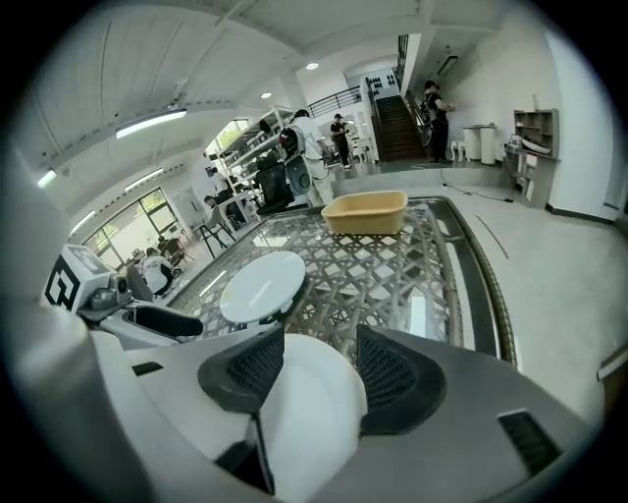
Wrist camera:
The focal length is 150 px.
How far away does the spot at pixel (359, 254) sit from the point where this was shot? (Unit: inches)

Along the camera's viewing axis, the spot at pixel (359, 254) is 9.7 inches out.

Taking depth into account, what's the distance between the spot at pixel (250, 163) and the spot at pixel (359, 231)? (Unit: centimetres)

The estimated distance from the spot at pixel (359, 231) to the spot at pixel (250, 163) is 350.3 centimetres.

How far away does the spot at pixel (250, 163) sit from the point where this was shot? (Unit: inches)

The spot at pixel (250, 163) is at a depth of 109.5 inches.

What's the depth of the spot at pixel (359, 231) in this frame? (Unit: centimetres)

The spot at pixel (359, 231) is at a depth of 27.7 centimetres.

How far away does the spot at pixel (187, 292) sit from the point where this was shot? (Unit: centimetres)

Relative to the camera, the spot at pixel (187, 292) sits at a depth of 33.2 centimetres.

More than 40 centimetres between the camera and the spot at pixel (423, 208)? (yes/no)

no

